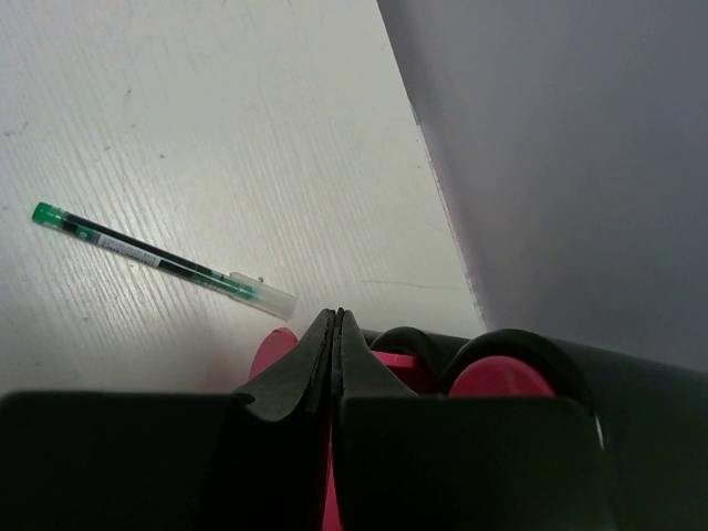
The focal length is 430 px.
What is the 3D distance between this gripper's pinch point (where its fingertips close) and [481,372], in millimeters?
56

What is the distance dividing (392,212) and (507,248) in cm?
9.5

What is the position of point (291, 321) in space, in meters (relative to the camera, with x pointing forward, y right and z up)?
(0.272, -0.039, -0.031)

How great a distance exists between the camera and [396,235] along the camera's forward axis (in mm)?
326

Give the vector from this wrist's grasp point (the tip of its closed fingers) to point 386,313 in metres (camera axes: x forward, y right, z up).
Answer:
(0.165, 0.030, -0.014)

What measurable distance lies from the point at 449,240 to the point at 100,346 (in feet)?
0.845

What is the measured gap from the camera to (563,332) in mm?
323

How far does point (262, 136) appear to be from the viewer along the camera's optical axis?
0.273 metres

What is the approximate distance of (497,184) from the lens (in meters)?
0.325

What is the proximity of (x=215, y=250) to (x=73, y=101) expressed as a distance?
10.2cm

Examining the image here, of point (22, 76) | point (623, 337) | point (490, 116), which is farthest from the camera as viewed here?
point (490, 116)

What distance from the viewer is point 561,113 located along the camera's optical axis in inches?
10.63

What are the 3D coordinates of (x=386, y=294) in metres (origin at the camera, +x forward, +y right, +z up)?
(0.316, 0.023, -0.017)

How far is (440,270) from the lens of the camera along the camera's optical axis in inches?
13.72

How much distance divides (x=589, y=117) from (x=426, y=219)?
0.429 feet

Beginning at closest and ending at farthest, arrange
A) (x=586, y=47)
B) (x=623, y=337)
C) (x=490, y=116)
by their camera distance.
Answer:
(x=586, y=47) < (x=623, y=337) < (x=490, y=116)

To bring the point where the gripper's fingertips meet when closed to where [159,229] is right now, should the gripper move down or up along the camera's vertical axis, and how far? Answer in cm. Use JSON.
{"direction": "up", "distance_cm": 4.0}

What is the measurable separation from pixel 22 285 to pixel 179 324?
2.88 inches

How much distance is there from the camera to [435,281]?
344 mm

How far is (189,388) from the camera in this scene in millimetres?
236

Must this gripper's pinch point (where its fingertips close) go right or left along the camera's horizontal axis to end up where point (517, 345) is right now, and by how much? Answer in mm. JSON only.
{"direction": "right", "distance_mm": 62}

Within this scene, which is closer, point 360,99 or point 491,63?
point 491,63

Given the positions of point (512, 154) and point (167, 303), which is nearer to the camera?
point (167, 303)

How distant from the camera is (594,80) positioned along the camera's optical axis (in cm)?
24.9

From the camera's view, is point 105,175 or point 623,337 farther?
point 623,337

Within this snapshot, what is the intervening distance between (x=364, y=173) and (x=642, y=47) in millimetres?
176

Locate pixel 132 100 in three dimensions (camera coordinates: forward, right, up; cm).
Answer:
(23.2, -12.0, 9.3)
